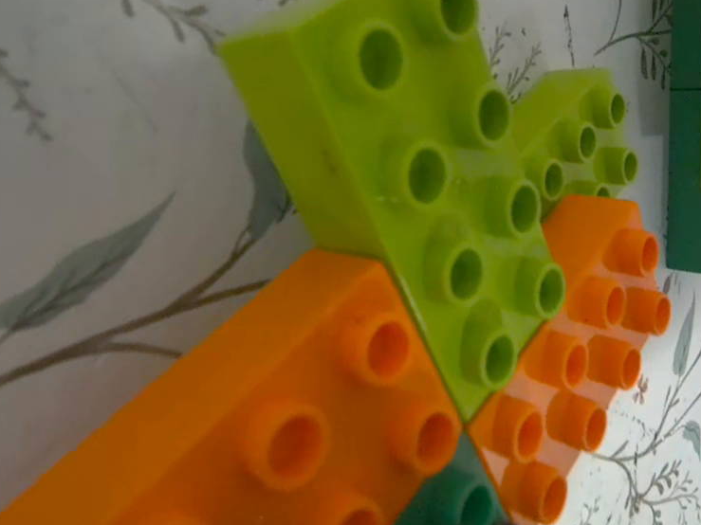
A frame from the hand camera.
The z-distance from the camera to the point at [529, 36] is fifteen centimetres.
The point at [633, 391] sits twenty centimetres from the camera.
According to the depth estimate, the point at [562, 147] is fourteen centimetres from the camera.
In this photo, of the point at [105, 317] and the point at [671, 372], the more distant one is the point at [671, 372].
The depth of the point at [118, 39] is ten centimetres.
